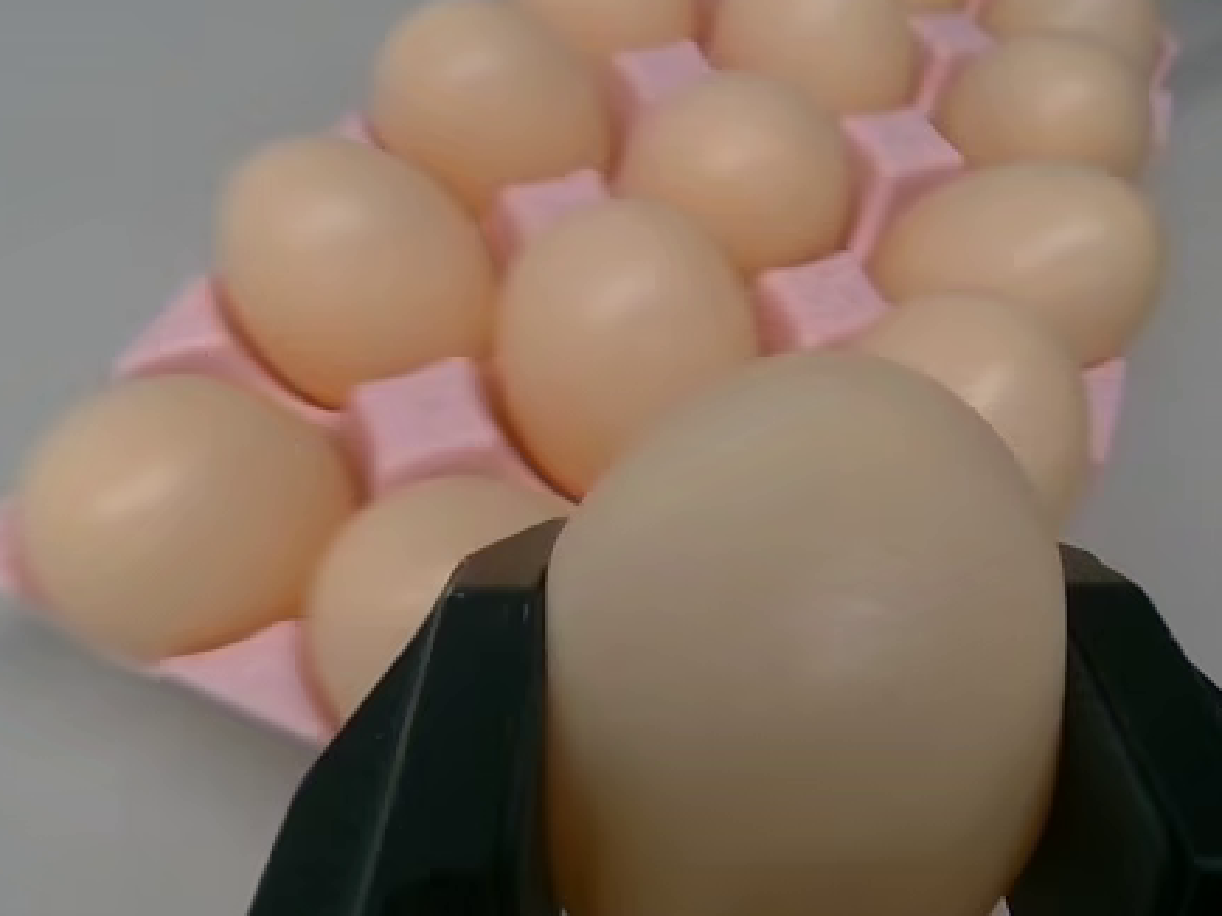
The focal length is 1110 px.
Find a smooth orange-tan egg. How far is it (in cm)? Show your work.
Position in the image: (178, 512)
Edge pixels: (103, 646), (240, 392)
Apparent size = √((240 - 103)² + (646 - 392)²) = 289 px
Real size ≈ 3.5 cm
Distance = focal length × real size / apparent size = 1110 × 3.5 / 289 = 13.4 cm
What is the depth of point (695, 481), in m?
0.076
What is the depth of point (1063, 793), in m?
0.072
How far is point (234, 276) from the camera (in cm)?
15.8
